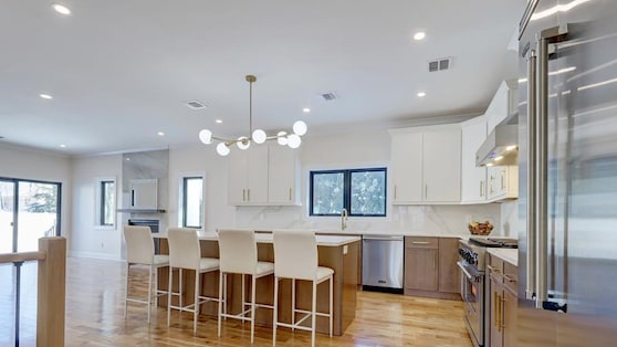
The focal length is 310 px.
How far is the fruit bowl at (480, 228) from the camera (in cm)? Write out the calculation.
Opposite edges: (467, 228), (493, 227)
Actual size ≈ 35.8 cm
Apparent size = √((493 - 467)² + (228 - 227)²) = 26 px
Depth = focal length · actual size / apparent size = 310 · 35.8 / 26 = 426.8 cm
